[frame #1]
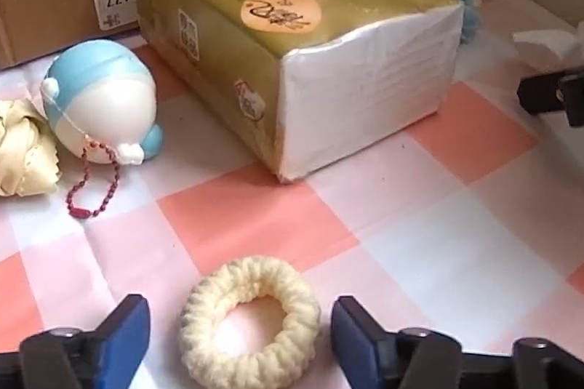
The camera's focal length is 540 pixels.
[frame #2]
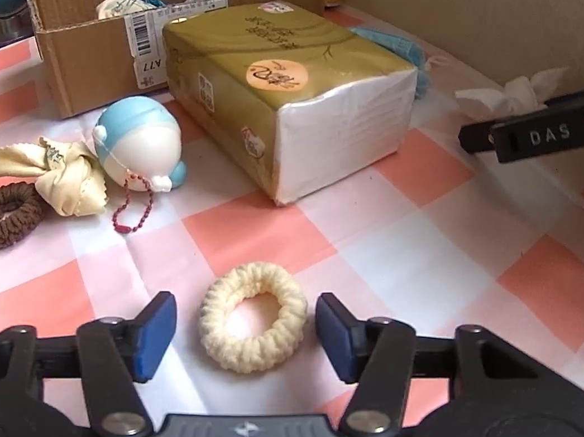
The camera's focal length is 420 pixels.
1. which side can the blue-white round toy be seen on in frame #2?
left
